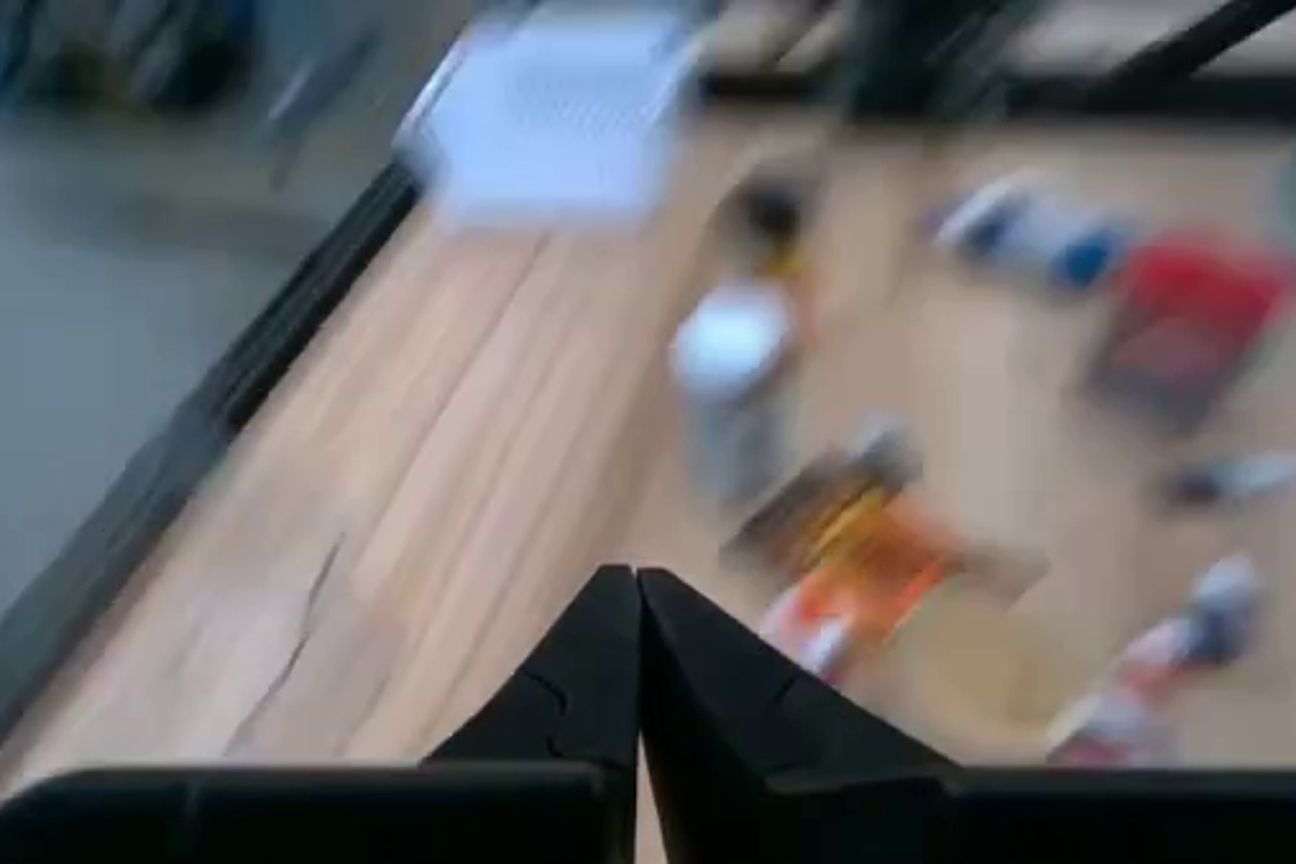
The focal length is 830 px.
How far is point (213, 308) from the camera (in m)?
2.08
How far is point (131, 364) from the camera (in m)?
1.99
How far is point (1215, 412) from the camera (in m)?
0.43
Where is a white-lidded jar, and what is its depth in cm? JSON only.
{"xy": [734, 331], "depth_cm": 38.0}
